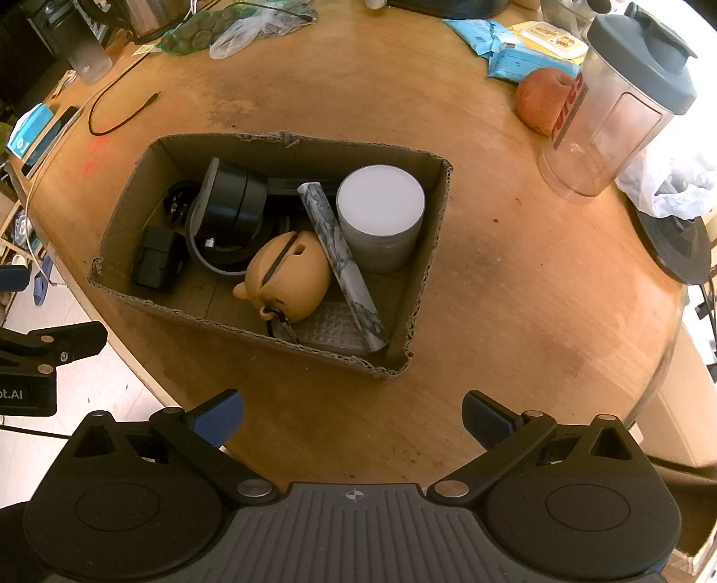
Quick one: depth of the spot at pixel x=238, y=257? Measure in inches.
~9.2 inches.

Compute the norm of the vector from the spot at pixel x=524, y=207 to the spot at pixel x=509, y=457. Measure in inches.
~10.2 inches.

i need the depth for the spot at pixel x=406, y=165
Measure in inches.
~7.8 inches.

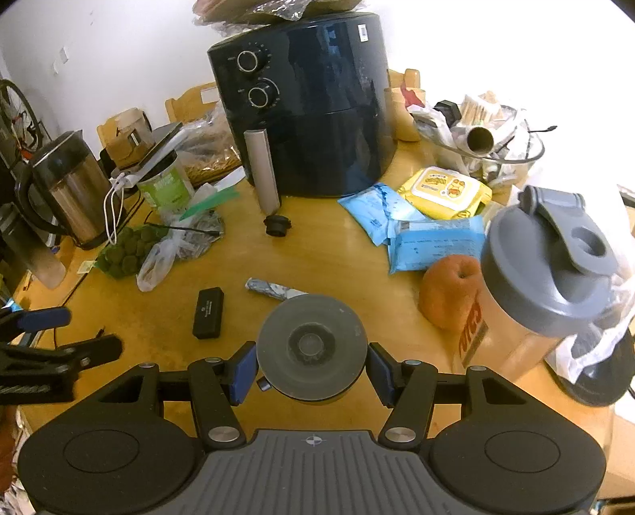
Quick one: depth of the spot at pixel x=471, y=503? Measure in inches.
~1.3 inches.

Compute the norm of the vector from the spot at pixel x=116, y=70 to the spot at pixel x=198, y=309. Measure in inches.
~46.5 inches.

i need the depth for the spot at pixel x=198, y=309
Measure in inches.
~13.9 inches.

